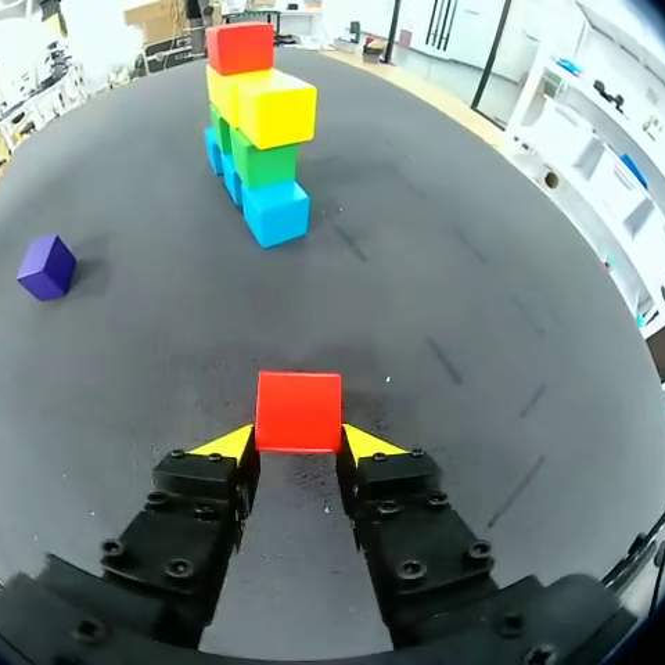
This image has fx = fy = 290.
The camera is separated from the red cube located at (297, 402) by 10cm.
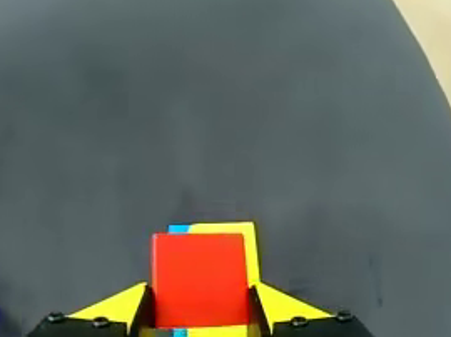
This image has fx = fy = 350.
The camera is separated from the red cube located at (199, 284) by 11cm.
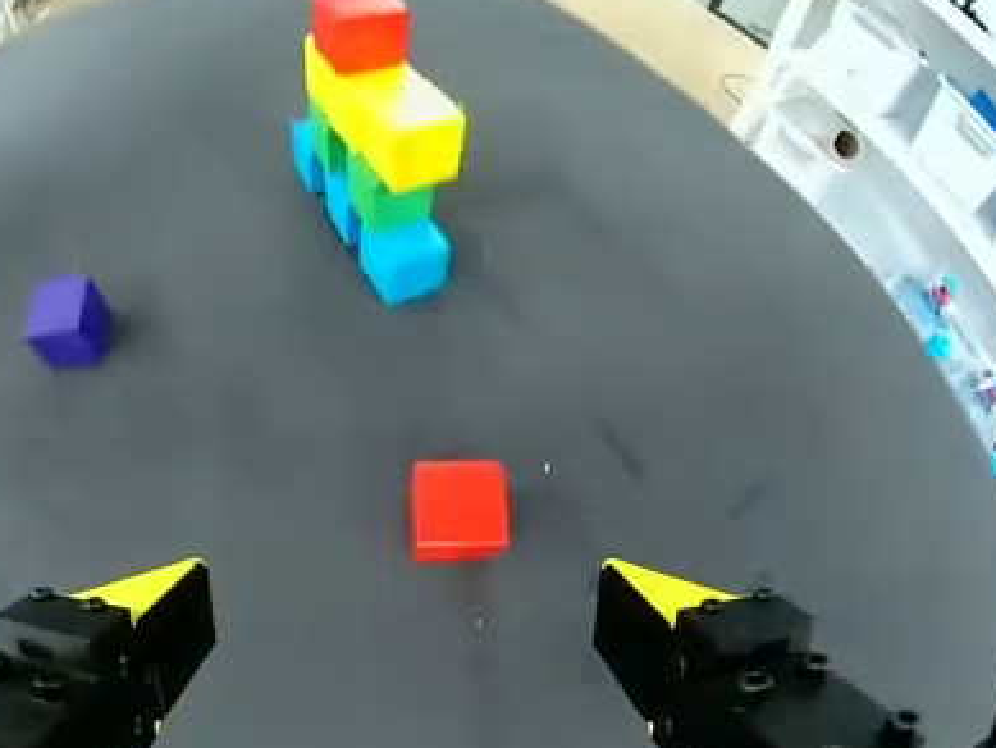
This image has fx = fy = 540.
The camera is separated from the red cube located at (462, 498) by 18cm.
